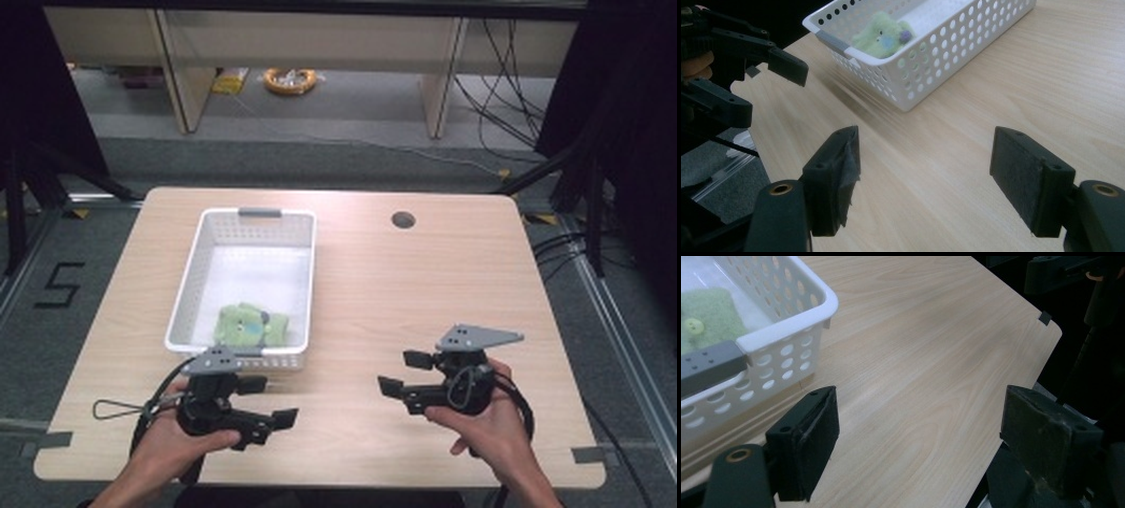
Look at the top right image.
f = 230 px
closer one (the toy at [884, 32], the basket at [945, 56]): The basket
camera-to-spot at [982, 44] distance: 0.304 meters
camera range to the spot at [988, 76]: 0.284 meters
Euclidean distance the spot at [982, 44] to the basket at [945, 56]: 0.068 meters
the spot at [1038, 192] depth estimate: 0.070 meters
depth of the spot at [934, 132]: 0.254 meters
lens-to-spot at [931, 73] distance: 0.269 meters
